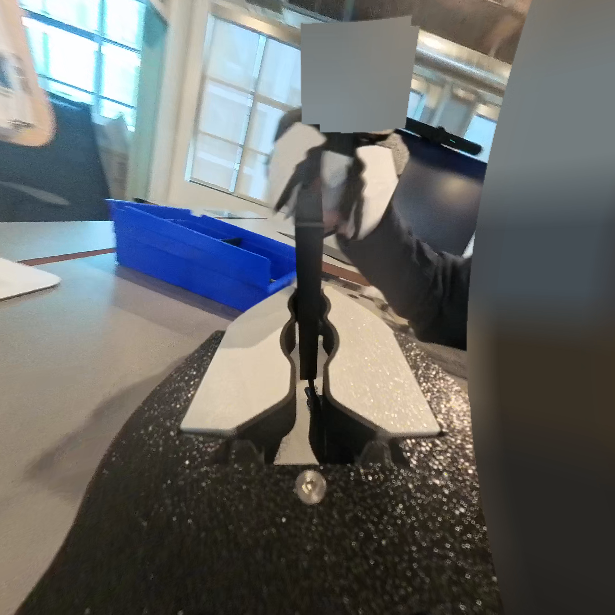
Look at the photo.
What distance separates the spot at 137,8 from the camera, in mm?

3235

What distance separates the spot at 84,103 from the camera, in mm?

1049

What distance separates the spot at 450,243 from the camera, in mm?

2766

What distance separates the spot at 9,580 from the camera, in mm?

112

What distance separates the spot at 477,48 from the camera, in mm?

2879

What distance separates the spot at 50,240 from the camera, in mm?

450

